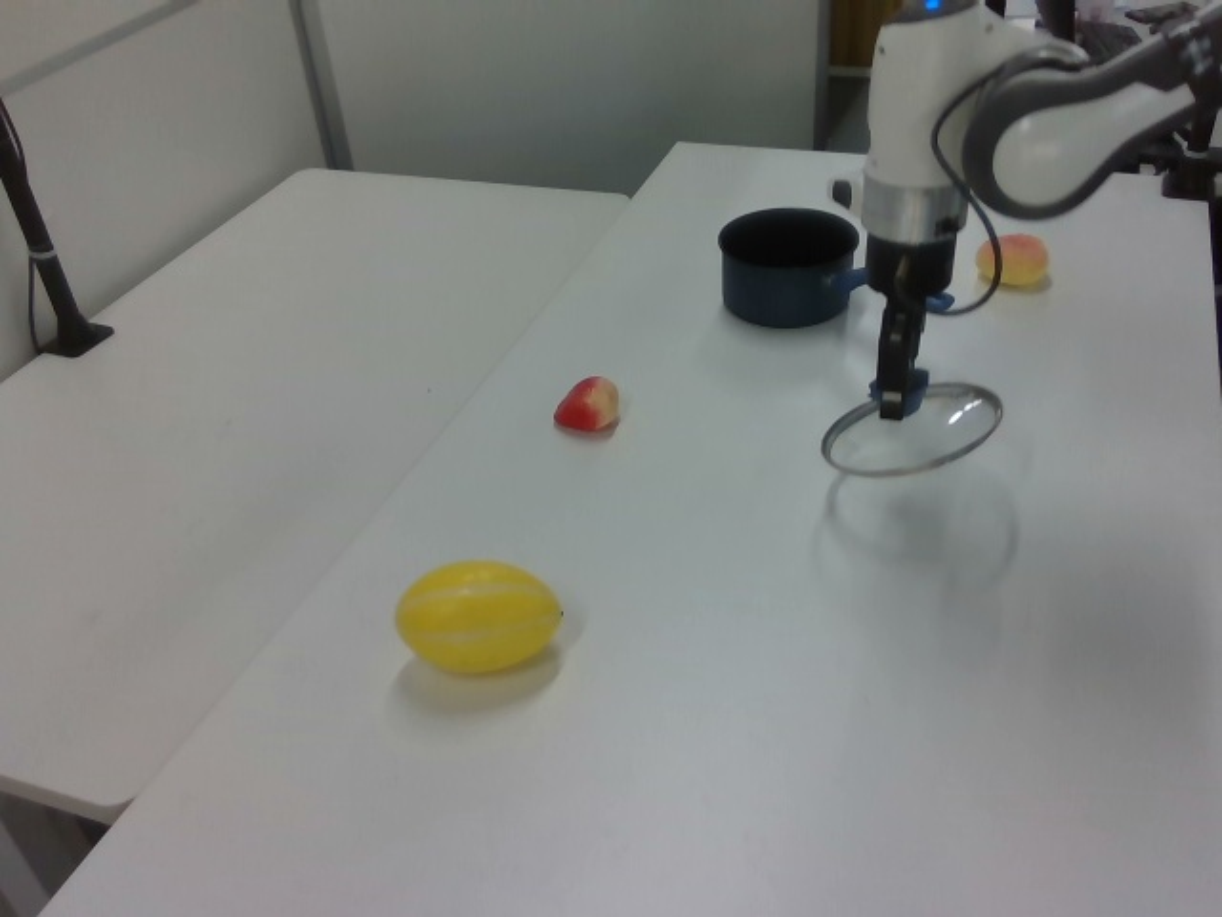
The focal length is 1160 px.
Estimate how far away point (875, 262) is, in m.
1.00
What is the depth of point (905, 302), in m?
1.00
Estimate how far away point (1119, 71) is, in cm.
79.0
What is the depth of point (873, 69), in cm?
92.4
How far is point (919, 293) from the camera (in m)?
1.00
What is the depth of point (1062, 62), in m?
0.86
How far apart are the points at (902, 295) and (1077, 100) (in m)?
0.24
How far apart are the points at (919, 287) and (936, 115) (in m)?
0.15
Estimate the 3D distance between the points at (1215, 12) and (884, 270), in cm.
31.1
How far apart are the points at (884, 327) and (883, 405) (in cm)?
7.5
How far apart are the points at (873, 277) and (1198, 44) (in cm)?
31.2
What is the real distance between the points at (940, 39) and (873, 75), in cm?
6.3
